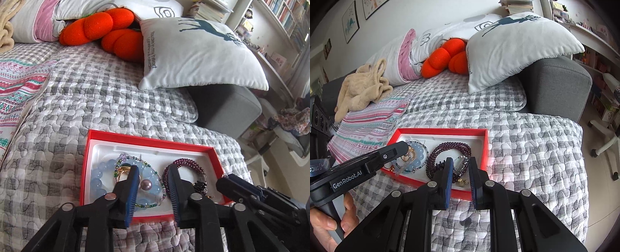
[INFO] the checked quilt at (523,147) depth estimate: 0.197 m
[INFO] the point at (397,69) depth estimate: 0.663 m
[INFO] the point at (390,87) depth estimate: 0.741 m
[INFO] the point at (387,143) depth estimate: 0.293 m
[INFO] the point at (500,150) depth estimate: 0.206 m
